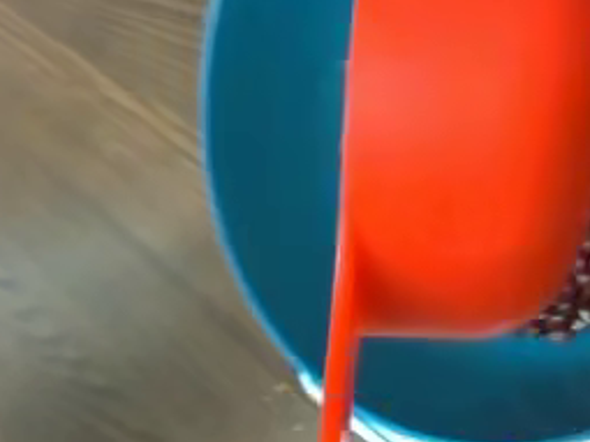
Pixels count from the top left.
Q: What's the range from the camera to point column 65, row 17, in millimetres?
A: 466 millimetres or so.
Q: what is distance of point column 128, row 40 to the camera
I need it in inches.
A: Roughly 16.7 inches from the viewpoint.
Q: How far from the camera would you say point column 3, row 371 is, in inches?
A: Its depth is about 20.8 inches.
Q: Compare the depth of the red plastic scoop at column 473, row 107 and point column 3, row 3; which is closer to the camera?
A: The red plastic scoop at column 473, row 107, I think.
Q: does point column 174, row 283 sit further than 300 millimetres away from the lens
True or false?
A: True.
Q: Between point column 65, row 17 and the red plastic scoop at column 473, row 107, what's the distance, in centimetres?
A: ~42.3 centimetres
